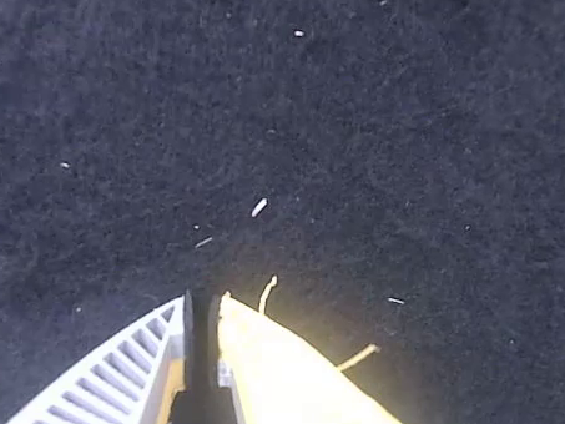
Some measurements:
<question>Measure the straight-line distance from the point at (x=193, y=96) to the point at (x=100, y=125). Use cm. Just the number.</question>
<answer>2.3</answer>
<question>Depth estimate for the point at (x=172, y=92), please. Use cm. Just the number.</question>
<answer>13.1</answer>
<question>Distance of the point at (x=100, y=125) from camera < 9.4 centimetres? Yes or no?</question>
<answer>No.</answer>
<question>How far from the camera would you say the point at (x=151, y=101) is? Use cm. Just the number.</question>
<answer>13.2</answer>
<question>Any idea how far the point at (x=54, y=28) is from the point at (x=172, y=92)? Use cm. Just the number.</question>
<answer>2.9</answer>
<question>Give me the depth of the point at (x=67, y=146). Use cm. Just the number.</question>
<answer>12.7</answer>
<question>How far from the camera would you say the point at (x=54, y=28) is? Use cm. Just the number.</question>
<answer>12.5</answer>
